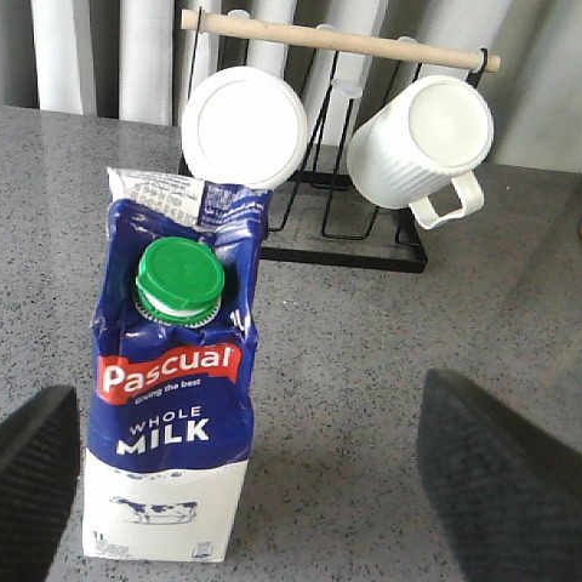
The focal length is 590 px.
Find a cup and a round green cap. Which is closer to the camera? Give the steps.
Cup: pixel (424, 142), depth ≈ 42.1 cm
Round green cap: pixel (180, 281), depth ≈ 20.4 cm
Comparison: 20.4 < 42.1
Answer: round green cap
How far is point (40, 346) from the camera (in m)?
0.407
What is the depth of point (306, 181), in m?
0.604
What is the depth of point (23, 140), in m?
0.583
